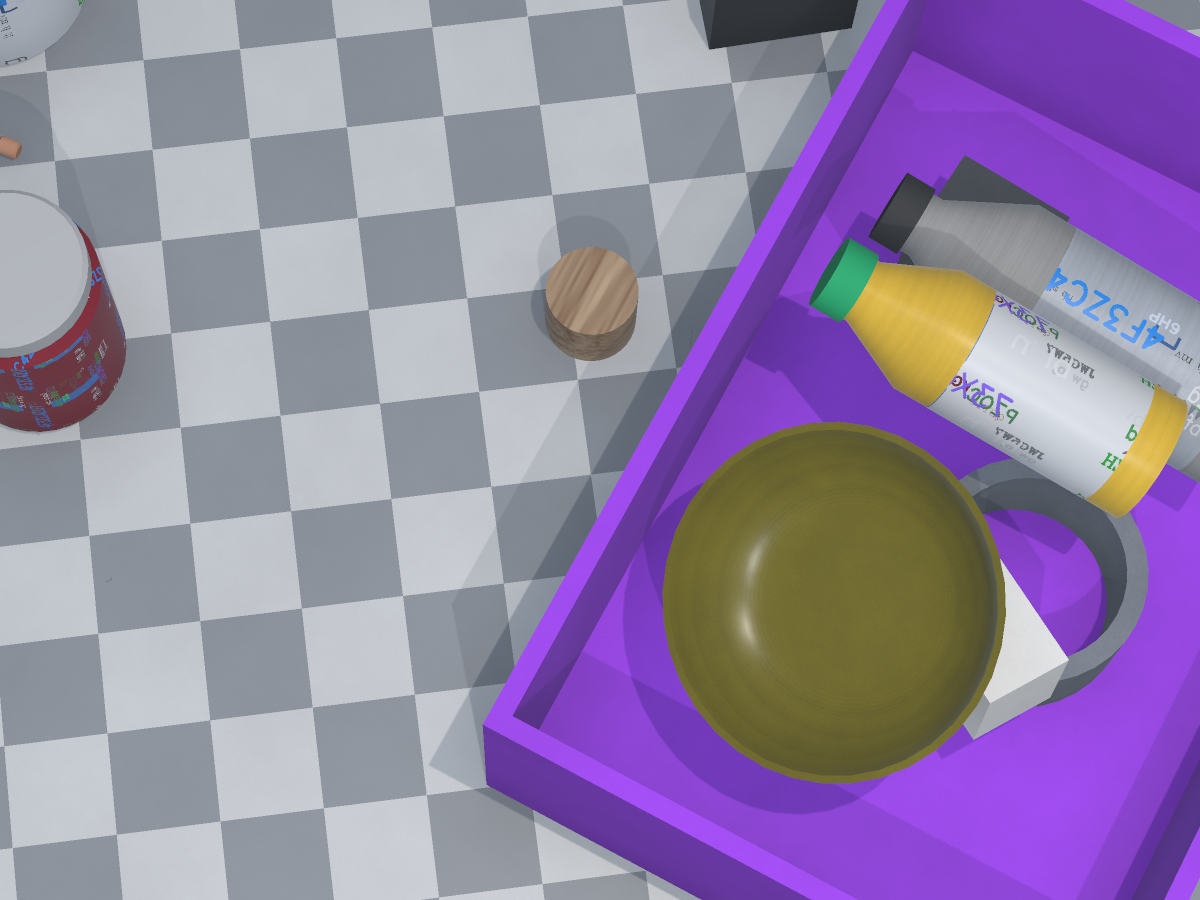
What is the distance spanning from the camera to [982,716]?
1.245m

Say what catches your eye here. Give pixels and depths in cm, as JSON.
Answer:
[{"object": "bowl", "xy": [834, 602], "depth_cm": 125.7}]

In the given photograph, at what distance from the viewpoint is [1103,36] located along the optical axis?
4.313ft

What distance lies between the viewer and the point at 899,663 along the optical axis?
1.247 metres

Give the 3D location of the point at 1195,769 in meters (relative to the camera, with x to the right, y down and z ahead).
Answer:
(0.243, 0.130, 1.324)

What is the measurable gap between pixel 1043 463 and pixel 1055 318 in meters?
0.064

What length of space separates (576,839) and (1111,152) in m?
0.378

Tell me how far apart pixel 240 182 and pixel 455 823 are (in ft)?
0.963

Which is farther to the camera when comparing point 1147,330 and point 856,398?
point 856,398

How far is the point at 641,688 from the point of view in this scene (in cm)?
133.2

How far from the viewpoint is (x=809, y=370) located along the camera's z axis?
54.03 inches

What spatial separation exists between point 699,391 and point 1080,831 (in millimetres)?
241

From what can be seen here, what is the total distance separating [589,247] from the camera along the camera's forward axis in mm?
1352

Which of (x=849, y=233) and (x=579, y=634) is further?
(x=849, y=233)

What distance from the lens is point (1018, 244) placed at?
1.270m

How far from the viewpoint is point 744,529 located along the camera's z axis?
126.4 cm

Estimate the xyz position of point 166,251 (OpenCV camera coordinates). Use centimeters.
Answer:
(-18.5, -8.5, 138.5)
